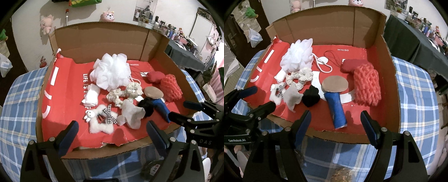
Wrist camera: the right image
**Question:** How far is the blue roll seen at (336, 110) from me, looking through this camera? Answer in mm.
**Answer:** about 153 mm

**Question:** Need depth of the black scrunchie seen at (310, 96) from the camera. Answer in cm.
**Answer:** about 15.6 cm

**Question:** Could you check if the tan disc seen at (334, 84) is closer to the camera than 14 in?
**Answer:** yes

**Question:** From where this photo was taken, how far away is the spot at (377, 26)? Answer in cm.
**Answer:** about 16.8 cm

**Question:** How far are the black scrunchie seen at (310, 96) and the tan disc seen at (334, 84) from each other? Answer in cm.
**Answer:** about 5.3 cm

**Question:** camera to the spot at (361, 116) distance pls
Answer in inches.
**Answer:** about 4.2 in

